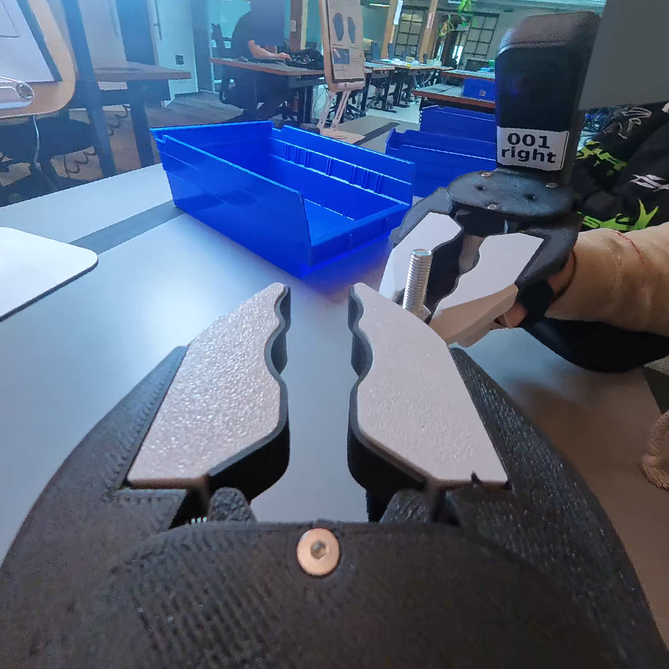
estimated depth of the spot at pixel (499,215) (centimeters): 20.8
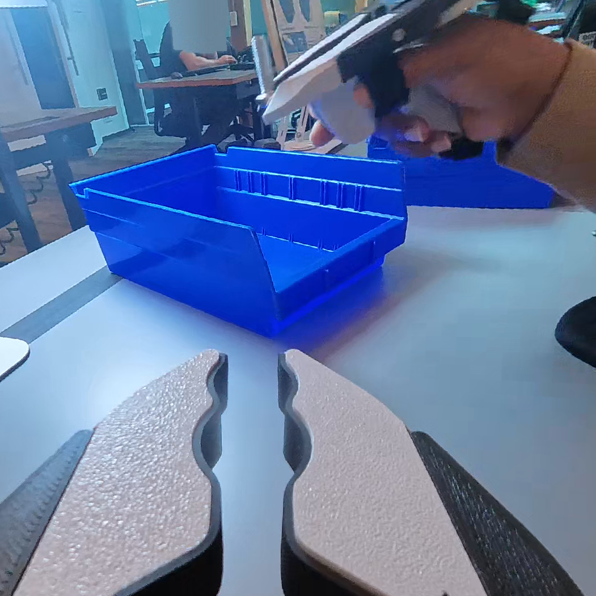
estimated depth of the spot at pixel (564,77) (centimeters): 33.6
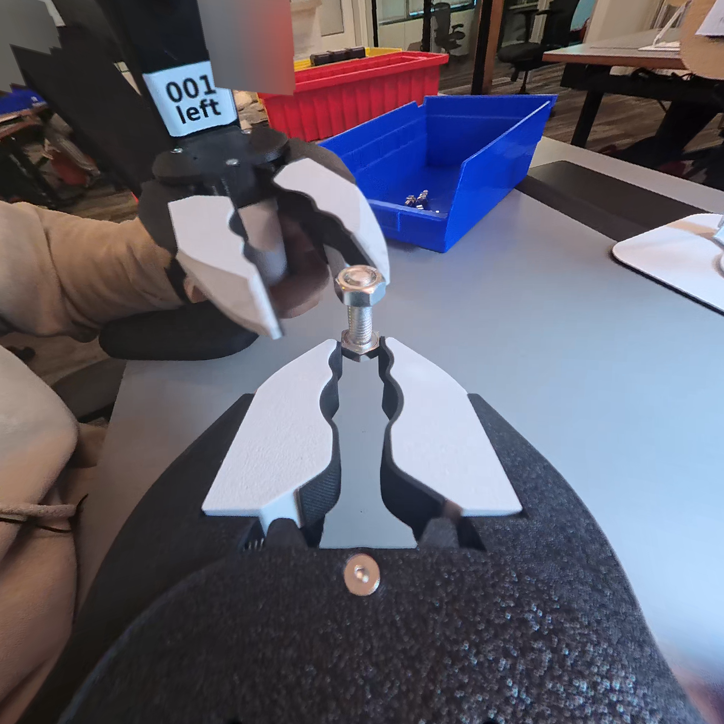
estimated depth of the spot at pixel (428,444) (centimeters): 7.8
